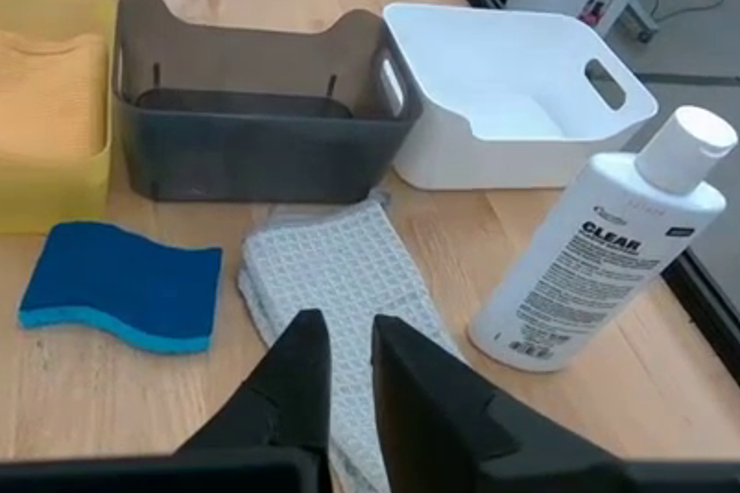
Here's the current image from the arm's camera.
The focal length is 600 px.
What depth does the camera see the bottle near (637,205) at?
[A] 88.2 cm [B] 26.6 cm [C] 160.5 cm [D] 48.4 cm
[B] 26.6 cm
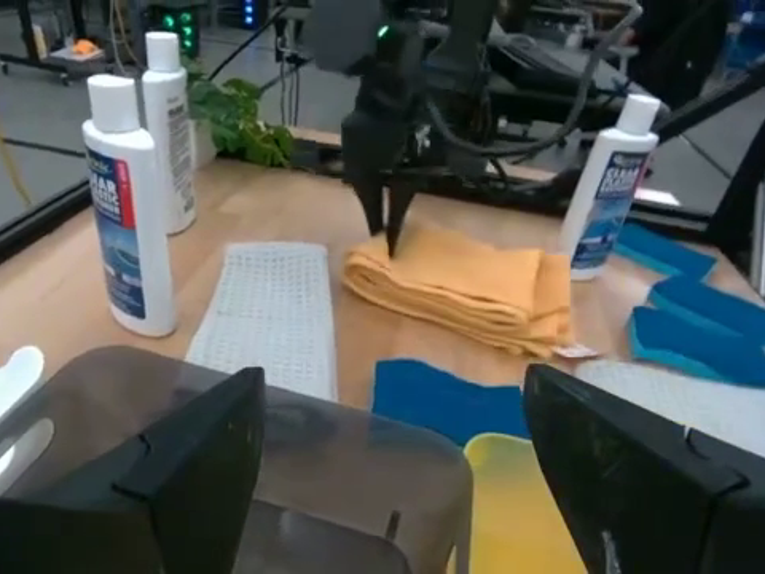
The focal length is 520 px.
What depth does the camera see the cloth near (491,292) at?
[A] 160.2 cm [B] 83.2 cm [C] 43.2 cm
[C] 43.2 cm
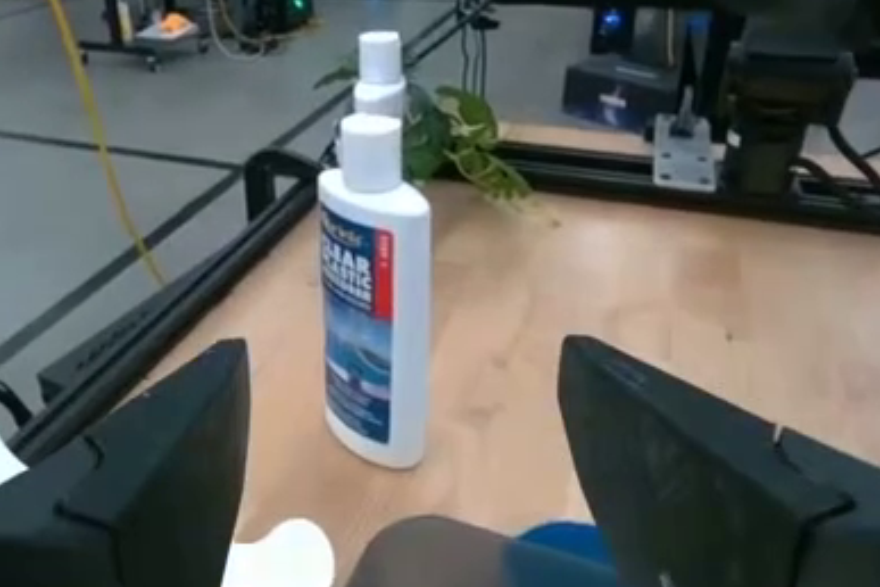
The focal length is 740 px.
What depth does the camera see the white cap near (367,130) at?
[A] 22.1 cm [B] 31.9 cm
[B] 31.9 cm
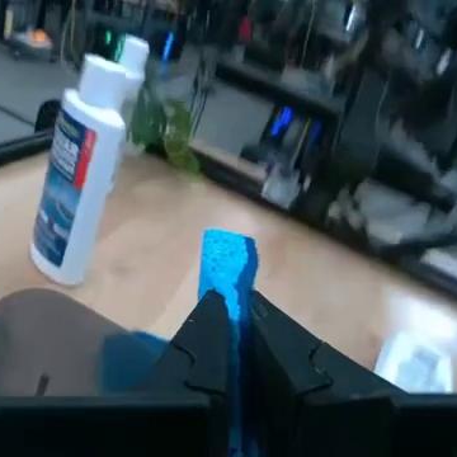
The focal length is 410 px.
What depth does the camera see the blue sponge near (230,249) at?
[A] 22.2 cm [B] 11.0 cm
[B] 11.0 cm
